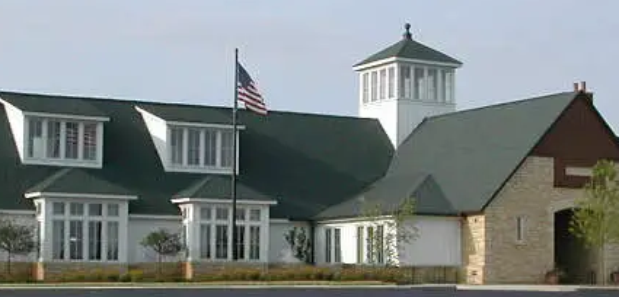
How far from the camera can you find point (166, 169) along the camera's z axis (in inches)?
2053

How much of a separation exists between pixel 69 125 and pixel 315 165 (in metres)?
10.2

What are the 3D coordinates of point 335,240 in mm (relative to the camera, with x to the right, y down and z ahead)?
(978, 3451, 52287)

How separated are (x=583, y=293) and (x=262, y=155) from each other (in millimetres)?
23026

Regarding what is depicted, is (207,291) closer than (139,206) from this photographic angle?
Yes

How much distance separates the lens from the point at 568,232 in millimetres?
53241

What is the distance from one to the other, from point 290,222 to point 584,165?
11158 mm

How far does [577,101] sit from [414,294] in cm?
2361

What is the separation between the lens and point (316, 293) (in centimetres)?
2860

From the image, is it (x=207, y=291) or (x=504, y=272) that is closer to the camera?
(x=207, y=291)

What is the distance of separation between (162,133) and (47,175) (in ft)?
16.7

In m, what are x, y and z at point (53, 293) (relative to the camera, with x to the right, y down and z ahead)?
(-4.87, 2.75, 26.74)

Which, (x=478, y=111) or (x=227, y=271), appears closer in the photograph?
(x=227, y=271)

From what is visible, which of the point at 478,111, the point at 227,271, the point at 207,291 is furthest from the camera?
the point at 478,111

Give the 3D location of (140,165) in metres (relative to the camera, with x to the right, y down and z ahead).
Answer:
(-6.20, 0.62, 51.78)

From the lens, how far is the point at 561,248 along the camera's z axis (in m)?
54.9

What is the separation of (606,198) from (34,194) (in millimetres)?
20134

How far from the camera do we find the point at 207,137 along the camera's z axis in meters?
53.2

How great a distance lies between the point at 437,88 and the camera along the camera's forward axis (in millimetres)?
60003

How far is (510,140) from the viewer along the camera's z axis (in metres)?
52.2

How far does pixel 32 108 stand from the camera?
164ft

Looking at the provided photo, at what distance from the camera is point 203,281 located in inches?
1729

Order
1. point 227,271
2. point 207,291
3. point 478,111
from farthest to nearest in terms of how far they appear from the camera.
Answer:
point 478,111 > point 227,271 > point 207,291
